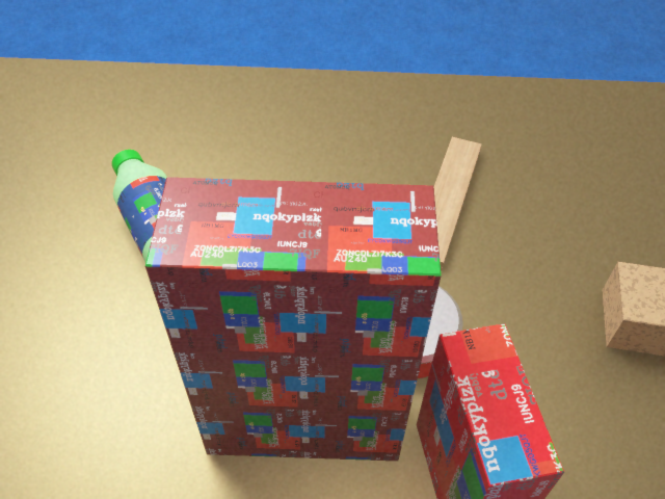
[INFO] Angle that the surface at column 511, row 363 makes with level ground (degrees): 0 degrees
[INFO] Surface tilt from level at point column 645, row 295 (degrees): 0 degrees
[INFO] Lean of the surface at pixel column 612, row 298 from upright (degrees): 0 degrees
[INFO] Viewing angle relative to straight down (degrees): 38 degrees
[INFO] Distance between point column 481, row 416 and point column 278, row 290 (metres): 0.15 m
